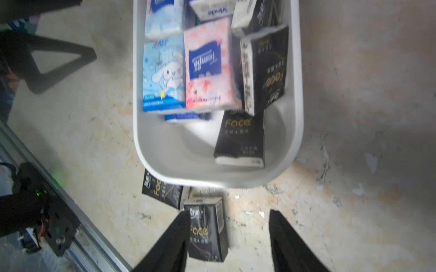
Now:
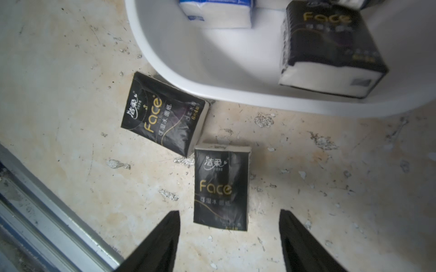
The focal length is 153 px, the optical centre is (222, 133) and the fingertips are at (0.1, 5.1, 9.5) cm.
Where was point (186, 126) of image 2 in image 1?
[177, 190]
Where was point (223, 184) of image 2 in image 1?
[202, 227]
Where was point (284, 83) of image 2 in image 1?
[218, 163]
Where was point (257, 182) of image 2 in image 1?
[231, 222]
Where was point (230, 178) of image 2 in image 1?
[206, 222]
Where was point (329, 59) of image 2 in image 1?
[232, 154]
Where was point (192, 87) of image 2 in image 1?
[167, 179]
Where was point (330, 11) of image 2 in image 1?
[241, 117]
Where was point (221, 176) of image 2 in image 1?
[200, 222]
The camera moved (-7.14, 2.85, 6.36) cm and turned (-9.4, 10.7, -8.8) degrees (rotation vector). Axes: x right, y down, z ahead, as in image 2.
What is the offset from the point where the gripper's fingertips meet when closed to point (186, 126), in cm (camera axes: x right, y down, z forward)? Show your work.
Match in image 1: (177, 190)
Lens distortion: small
With the camera's turn undone = (177, 190) rotated by (9.4, -10.7, 8.8) degrees = (140, 156)
Parallax in x = 140 - 186 = -46 px
Pixels from centre = 140 - 222 = -82 px
Depth = (focal length * move right - pixels from centre * move ahead) / parallax = (153 * (-7.14) - (-82) * 6.36) / (-46) = (-1092.42 - (-521.52)) / (-46) = -570.9 / (-46) = 12.4 cm
Right of the camera = (x - centre x) * depth / focal length = (186 - 222) * 12.4 / 153 = -2.9 cm
Down from the camera = (y - centre y) * depth / focal length = (126 - 133) * 12.4 / 153 = -0.6 cm
Offset = (right, down, depth) - fingertips = (-2.9, -0.6, 12.4) - (0.1, 5.1, 9.5) = (-3.0, -5.7, 2.9) cm
Between the fingers? no
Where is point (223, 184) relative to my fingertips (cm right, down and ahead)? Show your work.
Match in image 1: (202, 227)
Lens distortion: small
With the camera's turn undone = (202, 227) rotated by (9.4, -10.7, 8.8) degrees = (163, 193)
Parallax in x = 163 - 223 = -60 px
Pixels from centre = 163 - 222 = -59 px
Depth = (focal length * move right - pixels from centre * move ahead) / parallax = (153 * (-7.14) - (-59) * 6.36) / (-60) = (-1092.42 - (-375.24)) / (-60) = -717.18 / (-60) = 12.0 cm
Right of the camera ~ 0.1 cm
Down from the camera ~ 3.7 cm
Offset = (right, down, depth) - fingertips = (0.1, 3.7, 12.0) - (0.1, 5.1, 9.5) = (0.0, -1.4, 2.5) cm
Between the fingers? no
